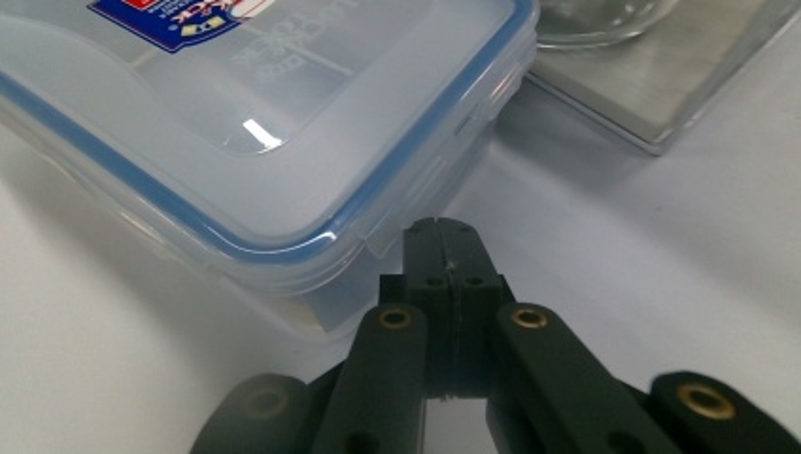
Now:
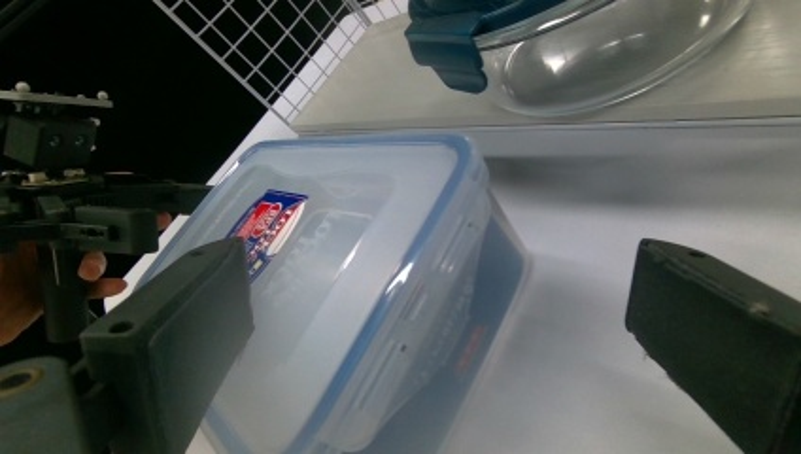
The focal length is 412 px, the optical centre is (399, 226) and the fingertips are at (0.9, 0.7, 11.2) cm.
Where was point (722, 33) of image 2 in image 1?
[621, 37]
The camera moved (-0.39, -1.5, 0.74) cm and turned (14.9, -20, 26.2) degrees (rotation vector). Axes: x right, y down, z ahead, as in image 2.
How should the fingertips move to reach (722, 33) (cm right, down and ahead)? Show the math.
Same point in image 1: (621, 37)
Lens distortion: small
Corrected for the turn = (621, 37) rotated by (-14.9, 20, -26.2) degrees = (698, 6)
Shift in y = 6 - 33 = -27 px
Pixels from centre = 6 - 226 = -220 px
Depth = (focal length × move down - pixels from centre × move ahead) / shift = (412 × (-1.5) - (-220) × 0.74) / (-27) = (-618 - (-162.8)) / (-27) = -455.2 / (-27) = 16.9 cm
Right of the camera ≈ 13.4 cm
Down from the camera ≈ -8.0 cm
From the fingertips = (right, down, depth) - fingertips = (13.4, -8.0, 16.9) - (0.9, 0.7, 11.2) = (12.5, -8.7, 5.7) cm
Is that point where the fingertips would close? no
